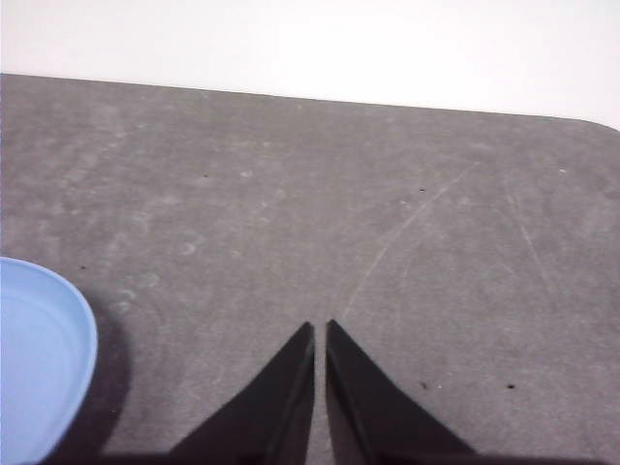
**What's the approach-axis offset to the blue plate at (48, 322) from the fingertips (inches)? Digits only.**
4.6

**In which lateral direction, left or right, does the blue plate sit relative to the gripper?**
left

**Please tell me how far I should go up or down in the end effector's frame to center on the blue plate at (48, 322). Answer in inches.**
down: 2.8

